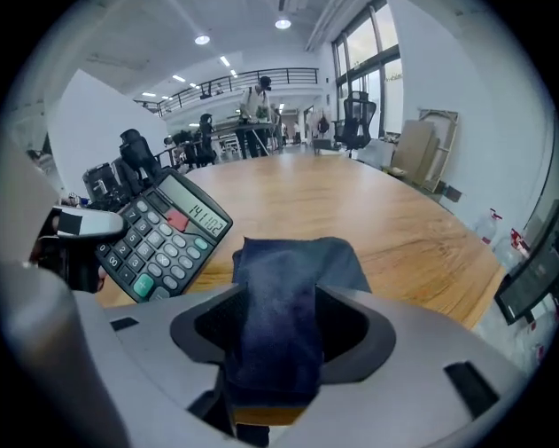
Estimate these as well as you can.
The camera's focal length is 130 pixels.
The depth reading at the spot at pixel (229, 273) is 0.15 meters.
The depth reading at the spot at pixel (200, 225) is 0.15 meters.
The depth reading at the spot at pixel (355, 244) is 0.17 meters.
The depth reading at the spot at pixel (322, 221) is 0.22 meters.
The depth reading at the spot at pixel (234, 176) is 0.51 meters.
